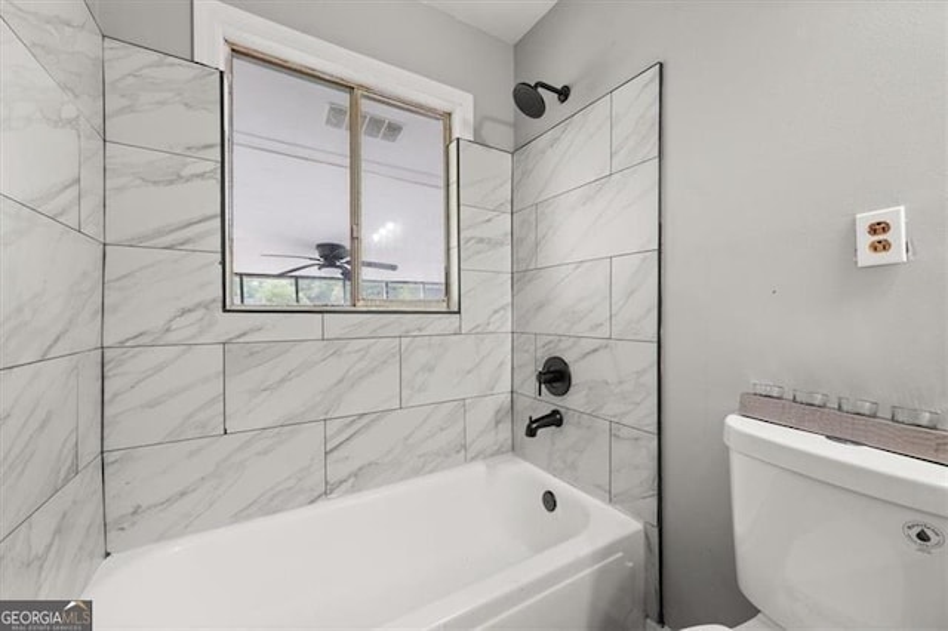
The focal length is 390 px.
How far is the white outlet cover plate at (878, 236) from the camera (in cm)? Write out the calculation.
Opposite edges: (882, 208), (881, 266)
True size ≈ 12.0 cm
Size in pixels = sqrt((882 - 881)^2 + (266 - 208)^2) = 58 px
Depth = focal length * true size / size in pixels = 390 * 12.0 / 58 = 80.7 cm
